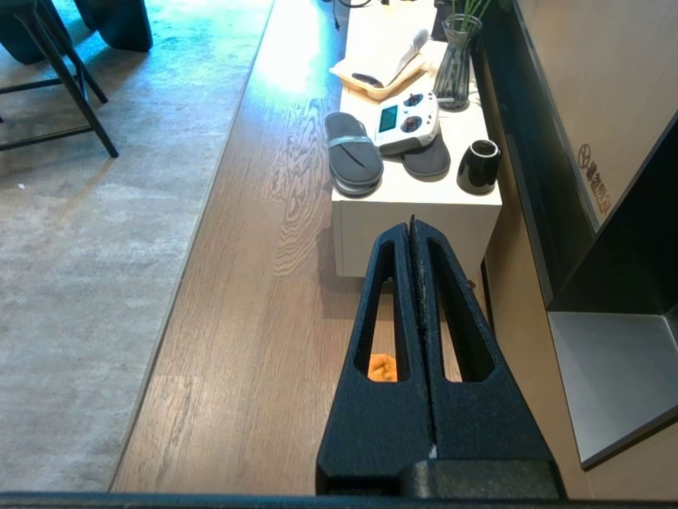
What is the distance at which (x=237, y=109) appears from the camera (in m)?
1.893

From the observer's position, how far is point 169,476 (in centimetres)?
105.4

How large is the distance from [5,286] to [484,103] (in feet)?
5.002

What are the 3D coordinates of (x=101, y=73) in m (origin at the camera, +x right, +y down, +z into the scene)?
(-1.056, -0.802, 2.068)

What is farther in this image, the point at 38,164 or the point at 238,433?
the point at 38,164

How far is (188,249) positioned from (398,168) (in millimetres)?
746

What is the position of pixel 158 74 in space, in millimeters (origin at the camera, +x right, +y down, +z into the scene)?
(-804, -801, 2061)

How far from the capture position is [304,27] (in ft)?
7.592

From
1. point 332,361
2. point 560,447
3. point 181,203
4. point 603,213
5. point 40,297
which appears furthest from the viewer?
point 181,203

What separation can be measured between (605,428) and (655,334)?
235 mm

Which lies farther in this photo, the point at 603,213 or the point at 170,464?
the point at 170,464

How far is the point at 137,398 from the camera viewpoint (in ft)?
3.814

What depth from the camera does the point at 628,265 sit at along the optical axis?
74.2cm

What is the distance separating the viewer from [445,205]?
1003 mm

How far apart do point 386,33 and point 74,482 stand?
4.893 feet

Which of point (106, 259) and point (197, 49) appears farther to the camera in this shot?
point (197, 49)

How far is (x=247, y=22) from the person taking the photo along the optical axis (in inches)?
91.99

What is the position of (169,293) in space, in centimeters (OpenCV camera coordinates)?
(-49.4, 11.4, 135.3)

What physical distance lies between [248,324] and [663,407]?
3.235ft

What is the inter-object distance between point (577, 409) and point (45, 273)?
1.465 m

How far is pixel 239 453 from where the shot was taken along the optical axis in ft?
3.531

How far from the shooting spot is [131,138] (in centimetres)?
178.6

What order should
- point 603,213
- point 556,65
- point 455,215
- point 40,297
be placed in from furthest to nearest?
point 40,297 → point 455,215 → point 556,65 → point 603,213
